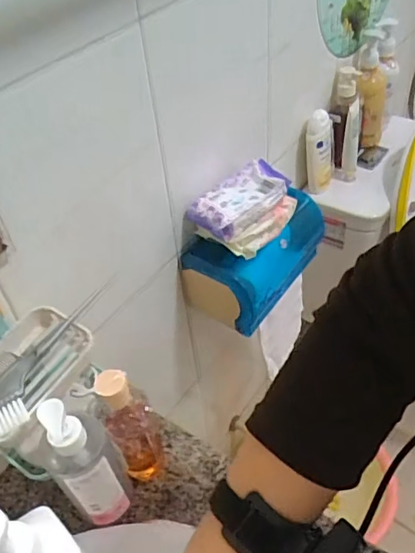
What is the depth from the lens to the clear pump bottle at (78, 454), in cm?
52.3
